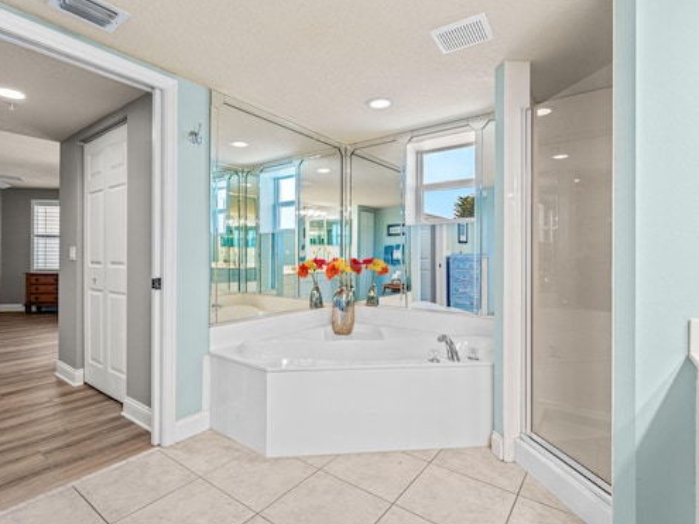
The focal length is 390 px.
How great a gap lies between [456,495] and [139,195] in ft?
8.59

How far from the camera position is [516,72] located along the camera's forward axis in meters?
2.24

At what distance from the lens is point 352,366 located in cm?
227

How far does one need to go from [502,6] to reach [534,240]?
1180 mm

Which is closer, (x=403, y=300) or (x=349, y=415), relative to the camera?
(x=349, y=415)

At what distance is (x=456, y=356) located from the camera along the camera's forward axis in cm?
260

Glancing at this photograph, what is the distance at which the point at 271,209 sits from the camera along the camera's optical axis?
3286mm

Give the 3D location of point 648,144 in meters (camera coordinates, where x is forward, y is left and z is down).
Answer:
(1.46, -1.05, -0.42)

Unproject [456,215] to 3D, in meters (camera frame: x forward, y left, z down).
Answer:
(3.10, -0.82, -0.37)

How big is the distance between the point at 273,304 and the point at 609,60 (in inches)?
106

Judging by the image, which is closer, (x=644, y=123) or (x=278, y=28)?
(x=644, y=123)

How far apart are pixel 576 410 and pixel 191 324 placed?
2197 millimetres

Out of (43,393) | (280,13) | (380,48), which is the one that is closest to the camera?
(280,13)

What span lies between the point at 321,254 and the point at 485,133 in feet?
5.55

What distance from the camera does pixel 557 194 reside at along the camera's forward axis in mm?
2137

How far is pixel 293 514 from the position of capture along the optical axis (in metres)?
1.73

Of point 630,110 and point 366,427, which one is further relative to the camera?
point 366,427

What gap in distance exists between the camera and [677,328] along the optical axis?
1.44 metres

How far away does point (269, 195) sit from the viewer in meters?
3.25

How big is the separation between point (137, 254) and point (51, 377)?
6.28 feet

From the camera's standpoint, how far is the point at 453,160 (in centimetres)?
314

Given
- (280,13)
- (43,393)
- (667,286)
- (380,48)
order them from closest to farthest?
(667,286) → (280,13) → (380,48) → (43,393)

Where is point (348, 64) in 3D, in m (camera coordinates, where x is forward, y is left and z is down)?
(2.19, 0.02, -1.12)
